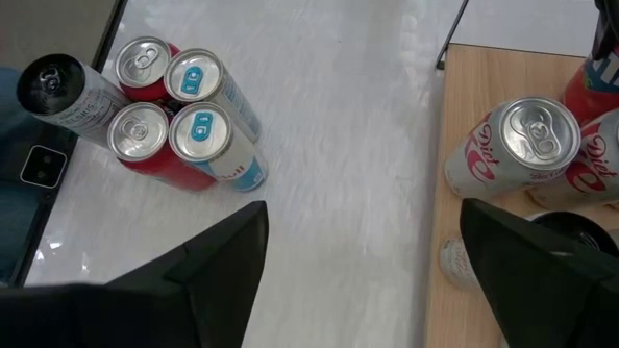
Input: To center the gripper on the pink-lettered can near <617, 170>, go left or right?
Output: The pink-lettered can near <617, 170> lies to the gripper's right.
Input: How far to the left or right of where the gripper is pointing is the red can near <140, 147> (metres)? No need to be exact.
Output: For the fingers to line up with the red can near <140, 147>, the hand should shift 0.17 metres left.
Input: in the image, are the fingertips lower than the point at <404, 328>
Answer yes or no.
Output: No.
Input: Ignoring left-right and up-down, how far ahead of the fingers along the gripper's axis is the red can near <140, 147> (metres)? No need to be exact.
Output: The remaining forward travel before the fingers are even with the red can near <140, 147> is 0.18 metres.
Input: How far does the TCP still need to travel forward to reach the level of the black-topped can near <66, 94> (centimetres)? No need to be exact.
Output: Along the tool axis, the black-topped can near <66, 94> sits beyond the tool tip by 17 centimetres.
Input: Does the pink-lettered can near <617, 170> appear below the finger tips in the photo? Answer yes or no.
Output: No.
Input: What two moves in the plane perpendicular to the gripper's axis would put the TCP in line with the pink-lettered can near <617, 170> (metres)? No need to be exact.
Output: To line the gripper up with the pink-lettered can near <617, 170> in its own frame, it should move 0.19 metres right and 0.03 metres down.
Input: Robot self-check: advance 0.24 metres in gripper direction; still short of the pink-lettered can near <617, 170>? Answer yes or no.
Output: No.
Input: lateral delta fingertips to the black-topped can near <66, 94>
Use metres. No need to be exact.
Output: For the fingers to line up with the black-topped can near <66, 94>, the hand should shift 0.22 metres left.
